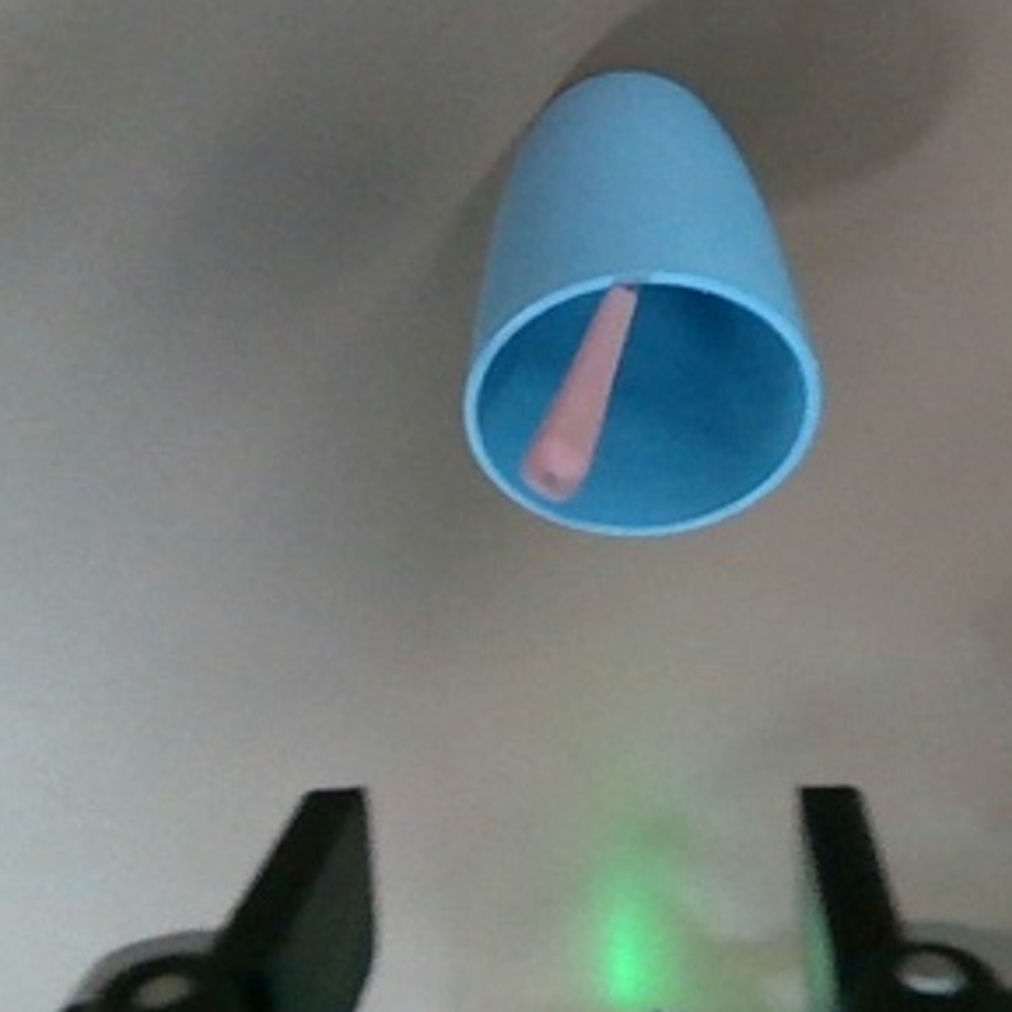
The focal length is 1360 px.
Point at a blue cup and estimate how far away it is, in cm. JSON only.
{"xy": [632, 190], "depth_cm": 29.5}
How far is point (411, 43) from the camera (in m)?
0.347
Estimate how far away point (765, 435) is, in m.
0.310
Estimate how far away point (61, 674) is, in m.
0.514
